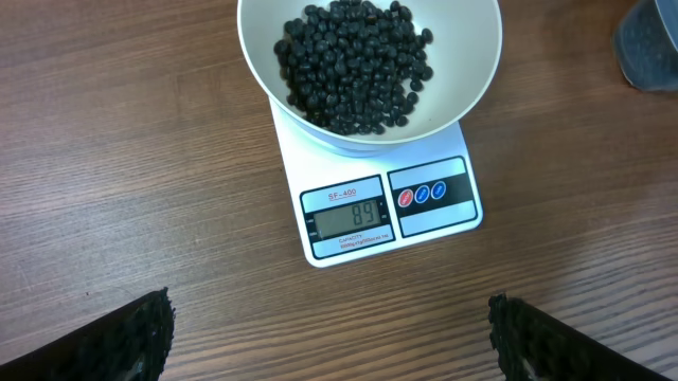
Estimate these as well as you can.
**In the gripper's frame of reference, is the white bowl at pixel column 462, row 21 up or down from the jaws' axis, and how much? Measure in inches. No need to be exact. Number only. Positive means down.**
-3

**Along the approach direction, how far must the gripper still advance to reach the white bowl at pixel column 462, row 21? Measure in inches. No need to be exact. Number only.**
8

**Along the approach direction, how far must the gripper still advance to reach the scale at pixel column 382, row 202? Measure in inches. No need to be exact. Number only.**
7

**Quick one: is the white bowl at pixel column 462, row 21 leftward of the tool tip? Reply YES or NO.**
NO.

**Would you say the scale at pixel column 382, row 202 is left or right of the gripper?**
right

